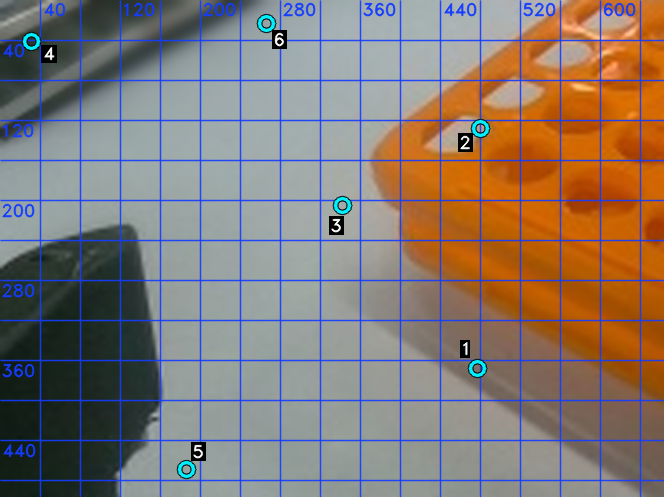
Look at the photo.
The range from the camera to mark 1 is 20.6 centimeters.
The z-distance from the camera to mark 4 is 35.3 centimeters.
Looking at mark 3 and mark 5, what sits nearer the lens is mark 5.
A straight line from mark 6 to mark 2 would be 19.6 centimeters long.
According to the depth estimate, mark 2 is 21.5 centimeters from the camera.
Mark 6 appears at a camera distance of 38.3 centimeters.
